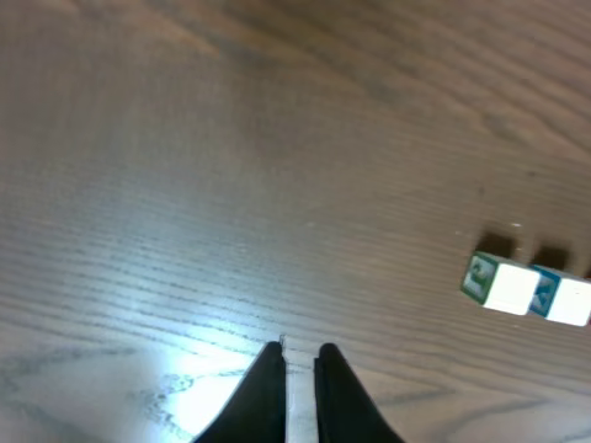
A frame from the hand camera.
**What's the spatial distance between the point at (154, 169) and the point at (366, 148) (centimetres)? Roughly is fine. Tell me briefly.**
That's roughly 13 centimeters.

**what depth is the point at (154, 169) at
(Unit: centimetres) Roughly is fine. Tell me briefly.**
Roughly 23 centimeters.

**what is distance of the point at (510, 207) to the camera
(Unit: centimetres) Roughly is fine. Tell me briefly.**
Roughly 27 centimeters.

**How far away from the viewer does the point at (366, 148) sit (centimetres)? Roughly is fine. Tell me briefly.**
The camera is 25 centimeters from the point at (366, 148).

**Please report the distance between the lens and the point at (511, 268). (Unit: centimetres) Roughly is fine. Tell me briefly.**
About 24 centimeters from the camera.

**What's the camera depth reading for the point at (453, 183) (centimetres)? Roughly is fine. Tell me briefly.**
Approximately 26 centimeters.

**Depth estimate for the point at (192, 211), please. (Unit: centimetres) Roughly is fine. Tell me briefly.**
Close to 24 centimeters.

